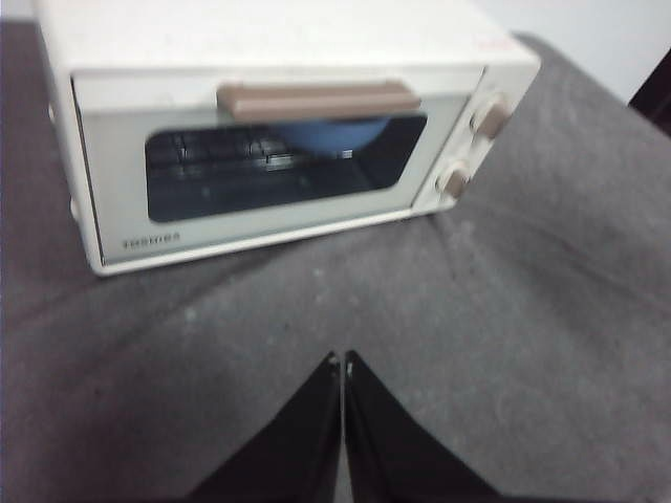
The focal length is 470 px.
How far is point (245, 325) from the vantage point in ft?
1.302

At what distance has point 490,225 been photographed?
574 mm

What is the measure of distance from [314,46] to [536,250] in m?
0.381

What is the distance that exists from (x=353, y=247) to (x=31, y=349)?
286mm

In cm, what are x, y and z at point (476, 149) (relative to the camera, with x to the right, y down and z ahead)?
(12.9, -10.0, 46.4)

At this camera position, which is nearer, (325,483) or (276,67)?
(325,483)

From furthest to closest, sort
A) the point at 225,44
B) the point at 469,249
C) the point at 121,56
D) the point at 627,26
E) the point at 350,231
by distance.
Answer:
the point at 627,26
the point at 469,249
the point at 350,231
the point at 225,44
the point at 121,56

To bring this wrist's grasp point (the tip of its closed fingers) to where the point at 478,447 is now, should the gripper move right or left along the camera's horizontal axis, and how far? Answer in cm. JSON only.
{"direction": "right", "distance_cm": 10.8}

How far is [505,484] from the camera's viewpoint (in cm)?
37.2

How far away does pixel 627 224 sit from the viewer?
2.166ft

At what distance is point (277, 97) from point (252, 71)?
21 millimetres

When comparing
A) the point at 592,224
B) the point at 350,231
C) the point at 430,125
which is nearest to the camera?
the point at 430,125

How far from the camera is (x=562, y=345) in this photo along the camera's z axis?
483 mm

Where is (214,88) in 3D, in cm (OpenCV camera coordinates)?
(-7.6, -9.6, 28.1)

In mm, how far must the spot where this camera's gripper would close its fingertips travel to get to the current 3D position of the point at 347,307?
316

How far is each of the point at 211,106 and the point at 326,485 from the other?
24.9 centimetres

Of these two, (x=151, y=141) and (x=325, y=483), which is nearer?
(x=325, y=483)

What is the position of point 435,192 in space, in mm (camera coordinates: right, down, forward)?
(96, -63, 498)

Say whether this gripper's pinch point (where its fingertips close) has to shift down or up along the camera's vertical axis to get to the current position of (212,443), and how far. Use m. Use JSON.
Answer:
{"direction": "down", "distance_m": 0.103}

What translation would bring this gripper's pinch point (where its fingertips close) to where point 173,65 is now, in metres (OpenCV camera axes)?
(-0.093, -0.131, 0.136)

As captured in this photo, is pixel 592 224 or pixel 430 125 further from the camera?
pixel 592 224

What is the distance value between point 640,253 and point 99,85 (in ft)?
2.109

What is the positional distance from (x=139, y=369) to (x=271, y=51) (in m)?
0.241

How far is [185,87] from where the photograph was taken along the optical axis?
0.272 m

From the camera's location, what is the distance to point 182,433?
13.02 inches

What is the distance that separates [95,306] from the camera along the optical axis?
14.65 inches

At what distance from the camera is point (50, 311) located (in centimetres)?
36.0
